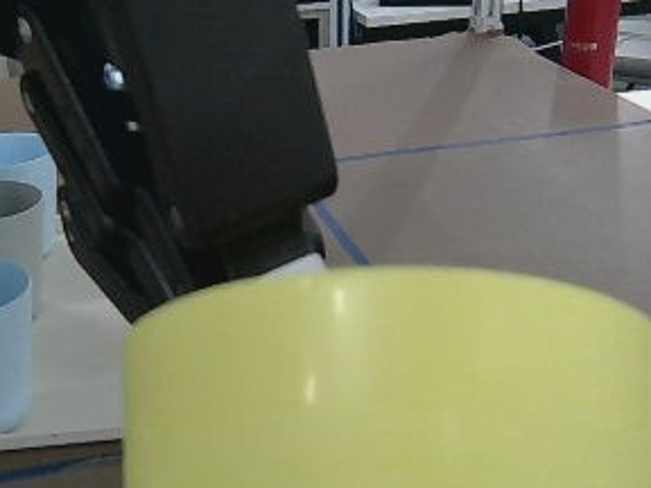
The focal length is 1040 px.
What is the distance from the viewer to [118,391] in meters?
0.623

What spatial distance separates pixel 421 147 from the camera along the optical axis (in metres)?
1.012

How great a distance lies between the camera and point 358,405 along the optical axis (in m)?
0.113

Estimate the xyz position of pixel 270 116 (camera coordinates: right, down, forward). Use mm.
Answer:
(-11, -25, 204)

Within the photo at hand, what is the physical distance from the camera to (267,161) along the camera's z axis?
20.7 centimetres

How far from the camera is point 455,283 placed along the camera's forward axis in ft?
0.383

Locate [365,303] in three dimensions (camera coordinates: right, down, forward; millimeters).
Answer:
(4, 7, 115)

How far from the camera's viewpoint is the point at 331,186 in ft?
0.683

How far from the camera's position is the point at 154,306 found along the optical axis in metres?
0.254

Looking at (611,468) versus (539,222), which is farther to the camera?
(539,222)

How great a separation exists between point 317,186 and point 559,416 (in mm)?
99

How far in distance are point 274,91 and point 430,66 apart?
109.0 centimetres

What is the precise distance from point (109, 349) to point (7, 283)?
9.8 centimetres

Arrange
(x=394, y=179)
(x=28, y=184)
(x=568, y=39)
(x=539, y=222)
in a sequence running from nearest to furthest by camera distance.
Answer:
(x=28, y=184), (x=539, y=222), (x=394, y=179), (x=568, y=39)

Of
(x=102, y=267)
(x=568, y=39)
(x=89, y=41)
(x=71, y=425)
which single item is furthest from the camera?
(x=568, y=39)

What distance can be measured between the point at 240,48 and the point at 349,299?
9.5cm

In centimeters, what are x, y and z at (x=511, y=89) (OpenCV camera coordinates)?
(20.9, -17.4, 118.5)

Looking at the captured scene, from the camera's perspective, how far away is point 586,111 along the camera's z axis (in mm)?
1104

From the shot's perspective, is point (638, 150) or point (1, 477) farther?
point (638, 150)

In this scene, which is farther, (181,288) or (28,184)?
(28,184)

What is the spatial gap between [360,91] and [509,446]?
1.090 metres

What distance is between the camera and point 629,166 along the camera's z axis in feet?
3.149
